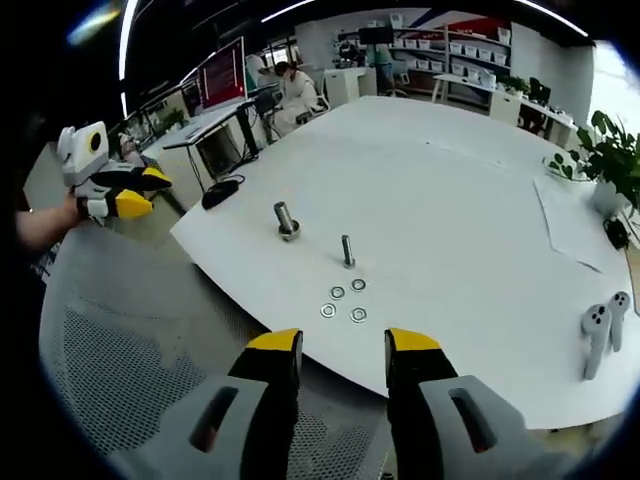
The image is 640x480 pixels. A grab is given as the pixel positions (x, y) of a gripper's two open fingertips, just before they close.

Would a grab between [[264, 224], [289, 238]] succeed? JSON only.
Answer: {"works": false, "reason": "misses"}

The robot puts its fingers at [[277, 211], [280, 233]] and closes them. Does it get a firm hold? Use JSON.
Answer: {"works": true}

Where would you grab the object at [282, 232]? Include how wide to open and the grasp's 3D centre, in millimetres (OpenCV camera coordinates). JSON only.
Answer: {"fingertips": [[273, 224], [297, 216]], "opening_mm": 40, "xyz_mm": [-78, -28, 329]}

